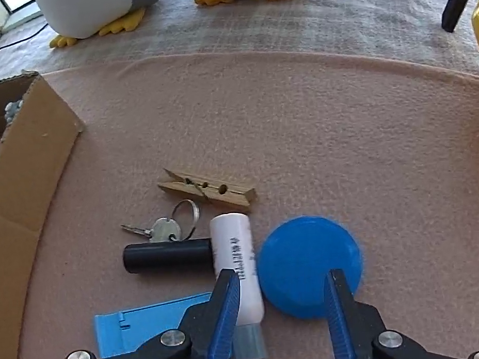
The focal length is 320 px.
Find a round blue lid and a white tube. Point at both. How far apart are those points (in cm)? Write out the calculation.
Round blue lid: at (303, 248), depth ≈ 14.9 cm
White tube: at (232, 242), depth ≈ 14.8 cm
Difference in the image plane ≈ 3.4 cm
Depth difference = 14.9 - 14.8 = 0.1 cm
Distance = sqrt(difference in the image plane^2 + depth difference^2) = sqrt(3.4^2 + 0.1^2) = 3.4 cm
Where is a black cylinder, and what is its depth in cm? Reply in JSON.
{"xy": [169, 253], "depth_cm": 15.5}
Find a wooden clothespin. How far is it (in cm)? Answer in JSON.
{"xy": [200, 188], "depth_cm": 17.1}
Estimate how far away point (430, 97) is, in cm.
19.2
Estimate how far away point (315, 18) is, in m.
0.24
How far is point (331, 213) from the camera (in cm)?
16.8
